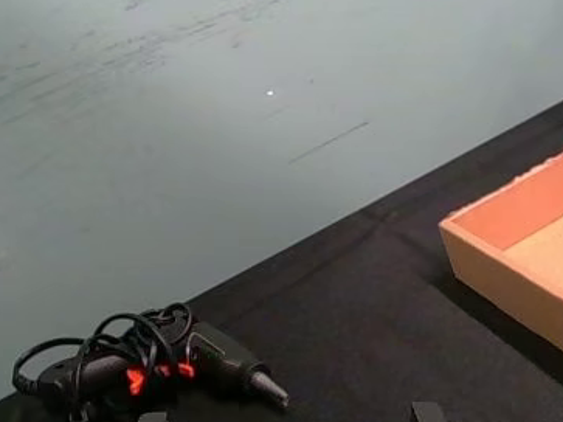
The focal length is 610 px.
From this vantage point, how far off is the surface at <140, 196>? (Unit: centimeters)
Estimated at 70.3 centimeters.
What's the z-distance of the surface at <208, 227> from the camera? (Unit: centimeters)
Maybe 74.4 centimeters.
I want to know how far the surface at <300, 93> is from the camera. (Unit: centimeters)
I'd say 72.4 centimeters.
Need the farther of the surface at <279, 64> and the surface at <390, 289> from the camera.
The surface at <279, 64> is more distant.
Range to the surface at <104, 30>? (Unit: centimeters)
63.0 centimeters or so.
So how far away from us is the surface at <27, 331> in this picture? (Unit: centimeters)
Approximately 71.3 centimeters.
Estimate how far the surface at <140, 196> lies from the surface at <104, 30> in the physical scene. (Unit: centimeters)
I'd say 18.9 centimeters.
